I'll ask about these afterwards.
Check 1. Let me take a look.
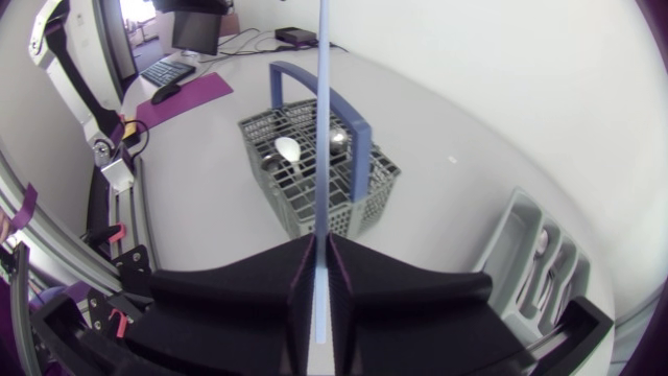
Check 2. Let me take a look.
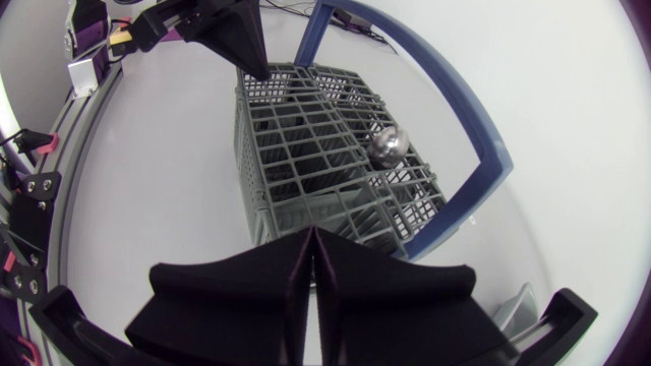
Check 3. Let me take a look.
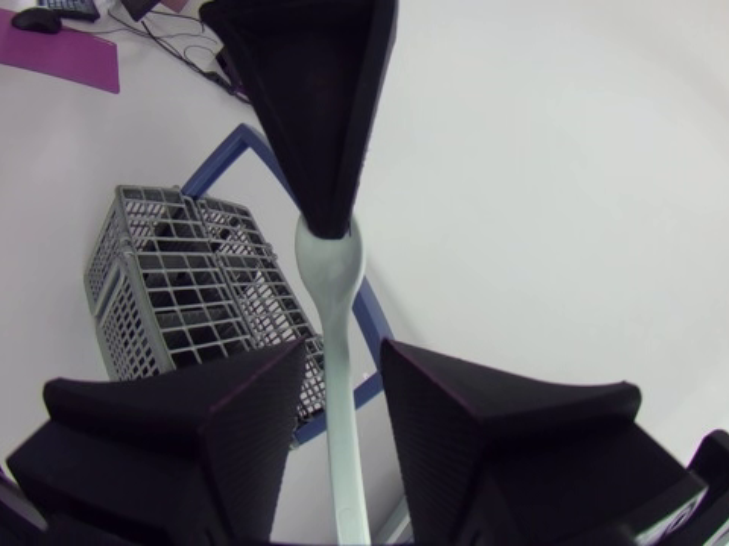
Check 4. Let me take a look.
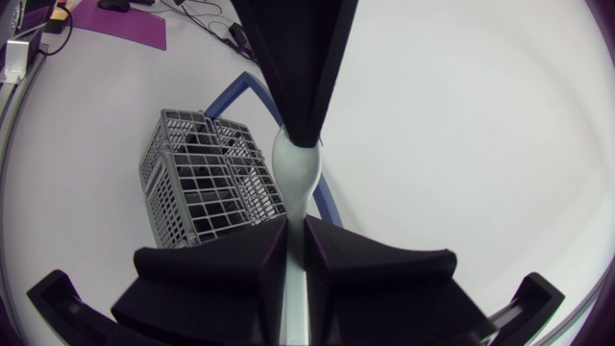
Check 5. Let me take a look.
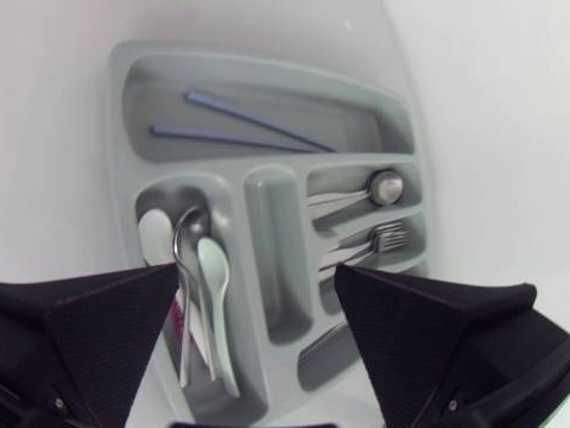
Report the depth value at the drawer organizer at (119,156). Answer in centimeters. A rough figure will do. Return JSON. {"estimate_cm": 12}
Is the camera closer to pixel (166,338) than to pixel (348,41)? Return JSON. {"estimate": true}
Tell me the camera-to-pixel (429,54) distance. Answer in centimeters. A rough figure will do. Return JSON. {"estimate_cm": 51}
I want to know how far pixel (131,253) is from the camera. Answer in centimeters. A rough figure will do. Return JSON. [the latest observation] {"estimate_cm": 12}
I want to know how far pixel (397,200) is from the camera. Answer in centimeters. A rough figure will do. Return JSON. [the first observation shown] {"estimate_cm": 41}
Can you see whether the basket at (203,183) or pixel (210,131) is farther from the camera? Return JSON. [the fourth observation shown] {"estimate": "pixel (210,131)"}
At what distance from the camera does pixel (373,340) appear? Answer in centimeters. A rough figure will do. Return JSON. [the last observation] {"estimate_cm": 8}
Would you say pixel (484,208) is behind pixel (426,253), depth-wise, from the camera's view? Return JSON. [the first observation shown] {"estimate": true}
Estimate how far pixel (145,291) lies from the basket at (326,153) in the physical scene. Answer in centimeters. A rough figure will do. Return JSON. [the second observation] {"estimate_cm": 21}
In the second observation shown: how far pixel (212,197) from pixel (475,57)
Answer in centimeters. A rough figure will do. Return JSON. {"estimate_cm": 77}
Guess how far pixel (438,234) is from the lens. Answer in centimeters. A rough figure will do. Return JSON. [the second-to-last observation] {"estimate_cm": 59}
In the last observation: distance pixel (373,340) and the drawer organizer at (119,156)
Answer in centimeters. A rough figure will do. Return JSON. {"estimate_cm": 14}
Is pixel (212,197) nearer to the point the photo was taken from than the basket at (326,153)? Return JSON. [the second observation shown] {"estimate": false}
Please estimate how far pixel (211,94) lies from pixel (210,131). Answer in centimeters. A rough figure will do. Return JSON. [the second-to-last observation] {"estimate_cm": 33}
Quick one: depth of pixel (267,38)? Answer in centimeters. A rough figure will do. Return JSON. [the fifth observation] {"estimate_cm": 24}
